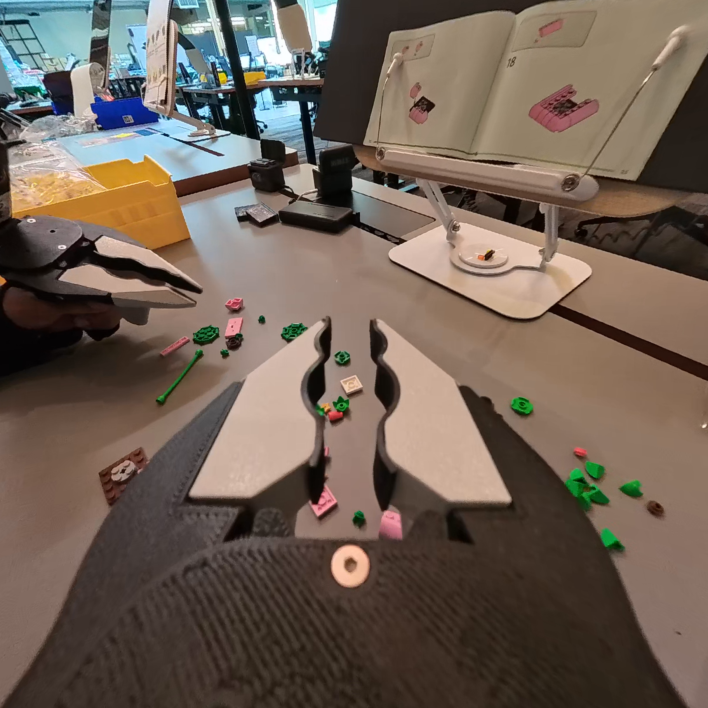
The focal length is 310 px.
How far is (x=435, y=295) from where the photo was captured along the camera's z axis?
0.38 m

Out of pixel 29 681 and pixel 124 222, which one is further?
pixel 124 222

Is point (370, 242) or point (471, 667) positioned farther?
point (370, 242)

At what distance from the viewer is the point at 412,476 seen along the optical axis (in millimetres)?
68

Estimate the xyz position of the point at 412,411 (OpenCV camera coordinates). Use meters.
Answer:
(0.016, 0.015, 0.085)

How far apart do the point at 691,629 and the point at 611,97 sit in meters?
0.33

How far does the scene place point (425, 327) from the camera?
0.34 m

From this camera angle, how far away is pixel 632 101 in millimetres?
203

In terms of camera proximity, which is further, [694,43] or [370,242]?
[370,242]

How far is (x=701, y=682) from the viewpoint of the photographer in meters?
0.15

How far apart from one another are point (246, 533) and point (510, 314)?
348 millimetres

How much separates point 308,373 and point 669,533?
24.9 centimetres

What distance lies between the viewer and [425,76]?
0.30m

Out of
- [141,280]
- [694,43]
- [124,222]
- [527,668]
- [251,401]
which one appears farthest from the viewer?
[124,222]

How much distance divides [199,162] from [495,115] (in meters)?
0.87

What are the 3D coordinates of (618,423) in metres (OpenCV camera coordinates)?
(0.206, 0.054, 0.246)

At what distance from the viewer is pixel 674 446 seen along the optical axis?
0.756ft

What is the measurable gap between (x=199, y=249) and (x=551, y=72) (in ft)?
1.65

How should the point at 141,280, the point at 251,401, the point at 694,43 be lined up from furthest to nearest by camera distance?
the point at 141,280
the point at 694,43
the point at 251,401

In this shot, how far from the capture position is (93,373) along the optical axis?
1.075 ft

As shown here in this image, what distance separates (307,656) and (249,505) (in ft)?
0.09

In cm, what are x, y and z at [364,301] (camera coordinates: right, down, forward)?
(1.2, -6.5, 38.6)

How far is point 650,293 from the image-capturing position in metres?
0.36
